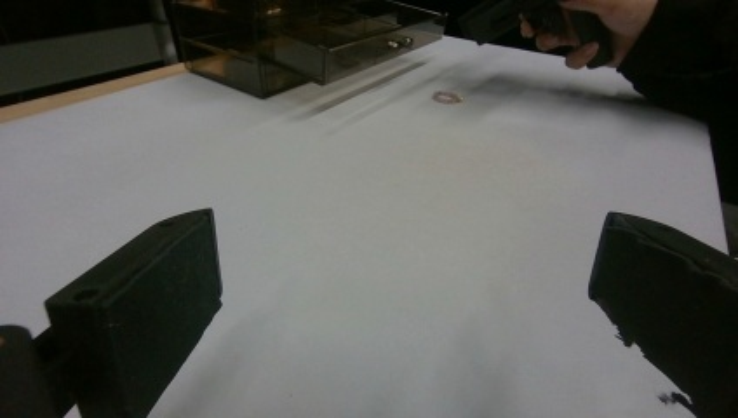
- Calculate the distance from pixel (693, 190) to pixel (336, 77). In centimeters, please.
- Roughly 29.3 cm.
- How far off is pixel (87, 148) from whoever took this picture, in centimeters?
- Roughly 28.6 cm.
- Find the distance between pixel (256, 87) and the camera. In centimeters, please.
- Roughly 37.1 cm.
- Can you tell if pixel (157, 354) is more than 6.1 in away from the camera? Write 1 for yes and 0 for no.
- 0
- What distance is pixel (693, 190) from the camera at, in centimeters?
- Roughly 27.3 cm.
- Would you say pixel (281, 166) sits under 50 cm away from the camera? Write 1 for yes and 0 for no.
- 1
